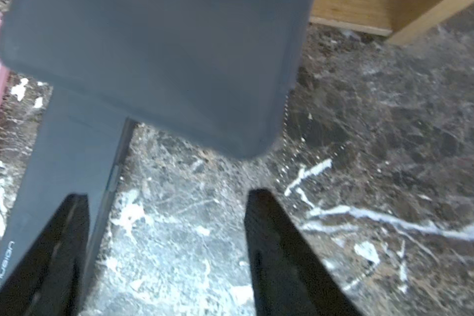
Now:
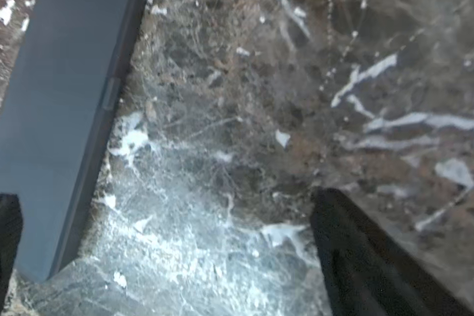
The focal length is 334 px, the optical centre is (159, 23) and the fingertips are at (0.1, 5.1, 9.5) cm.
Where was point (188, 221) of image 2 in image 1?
[174, 282]
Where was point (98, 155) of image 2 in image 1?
[103, 223]
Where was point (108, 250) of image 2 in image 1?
[109, 304]
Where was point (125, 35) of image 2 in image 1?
[127, 124]
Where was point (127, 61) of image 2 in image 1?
[127, 145]
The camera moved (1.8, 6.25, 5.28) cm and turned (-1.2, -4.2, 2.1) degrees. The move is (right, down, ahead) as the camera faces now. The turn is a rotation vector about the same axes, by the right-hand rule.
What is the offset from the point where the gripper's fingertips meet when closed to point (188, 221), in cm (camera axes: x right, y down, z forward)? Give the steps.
Same point in image 1: (174, 282)
Lens distortion: small, but non-square pixels can throw off triangulation
Depth: about 18.1 cm
Right of the camera: about 1.6 cm
Down from the camera: about 10.0 cm
From the fingertips = (right, down, depth) - fingertips = (1.6, 10.0, 18.1) - (0.1, 5.1, 9.5) = (1.5, 4.9, 8.6) cm
If I closed now, would that point be between the fingertips? no
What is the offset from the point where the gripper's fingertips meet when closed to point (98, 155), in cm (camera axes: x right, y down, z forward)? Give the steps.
Same point in image 1: (103, 223)
Lens distortion: small, but non-square pixels can throw off triangulation
Depth: about 19.5 cm
Right of the camera: about -3.6 cm
Down from the camera: about 7.2 cm
From the fingertips = (right, down, depth) - fingertips = (-3.6, 7.2, 19.5) - (0.1, 5.1, 9.5) = (-3.7, 2.1, 10.0) cm
If I closed now, would that point be between the fingertips? no
